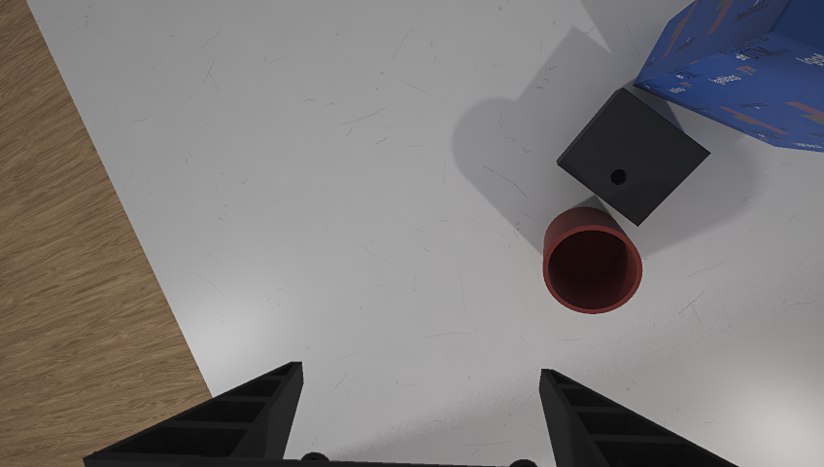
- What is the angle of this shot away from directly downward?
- Around 21 degrees.
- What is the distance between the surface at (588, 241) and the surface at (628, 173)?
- Around 2.7 inches.
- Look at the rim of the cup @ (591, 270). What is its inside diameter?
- Around 2.2 inches.
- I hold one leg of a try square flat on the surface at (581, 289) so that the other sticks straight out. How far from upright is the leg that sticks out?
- Around 89 degrees.
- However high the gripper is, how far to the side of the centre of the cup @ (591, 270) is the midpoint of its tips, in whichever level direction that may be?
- Around 2.8 inches.
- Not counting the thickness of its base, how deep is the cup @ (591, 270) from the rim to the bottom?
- Around 2.6 inches.
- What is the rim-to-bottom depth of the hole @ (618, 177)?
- Around 0.4 inches.
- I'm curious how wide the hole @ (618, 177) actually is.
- Around 0.4 inches.
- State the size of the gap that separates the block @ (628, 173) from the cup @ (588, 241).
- Around 0.3 inches.
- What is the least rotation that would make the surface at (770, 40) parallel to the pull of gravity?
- Around 1 degree.
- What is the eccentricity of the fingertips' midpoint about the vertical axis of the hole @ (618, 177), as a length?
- Around 3.4 inches.
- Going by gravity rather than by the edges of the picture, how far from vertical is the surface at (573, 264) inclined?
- Around 90 degrees.
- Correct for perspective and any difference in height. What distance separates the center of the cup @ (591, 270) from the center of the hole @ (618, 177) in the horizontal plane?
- Around 2.4 inches.
